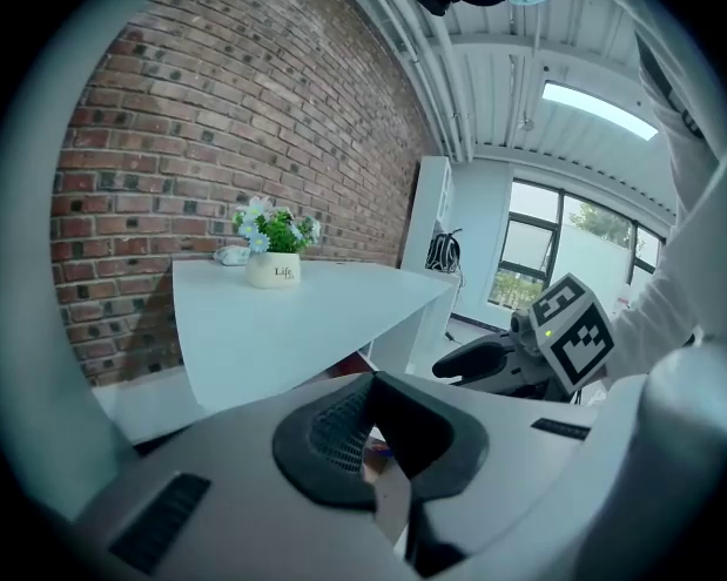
Is it the case that pixel [243, 332] is closer to the camera than pixel [414, 289]? Reply YES or NO. YES.
Is it the case that pixel [480, 215] is closer to the camera than pixel [433, 304]? Reply YES or NO. NO.
Is it the case that pixel [288, 175] is closer to the camera than pixel [463, 181]? Reply YES or NO. YES.
What's the camera depth reading for pixel [533, 295]? 86.6in.
From pixel [463, 181], how far is pixel [414, 289]? 110.4in.
How far apart are pixel [288, 175] and pixel [533, 295] in real space, point to point? 138.4in.
